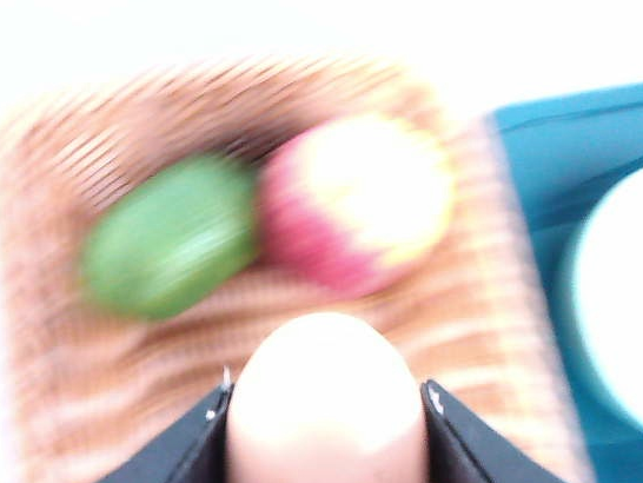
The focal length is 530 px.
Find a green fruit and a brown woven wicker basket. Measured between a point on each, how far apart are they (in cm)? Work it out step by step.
Green fruit: at (179, 235), depth: about 21.5 cm
Brown woven wicker basket: at (100, 382), depth: about 23.5 cm
Difference across the image: about 7.5 cm
Depth difference = 23.5 - 21.5 = 2.0 cm
Distance = sqrt(difference across the image^2 + depth difference^2) = sqrt(7.5^2 + 2.0^2) = 7.8 cm
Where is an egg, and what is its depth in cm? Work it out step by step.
Position in the image: (329, 462)
Opposite edges: (227, 433), (425, 433)
Span in pixels = 425 - 227 = 198 px
True span: about 4.0 cm
Depth = focal length * true span / span in pixels = 530 * 4.0 / 198 = 10.7 cm
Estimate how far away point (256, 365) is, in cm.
11.1
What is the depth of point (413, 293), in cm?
25.6
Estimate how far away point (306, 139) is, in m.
0.22
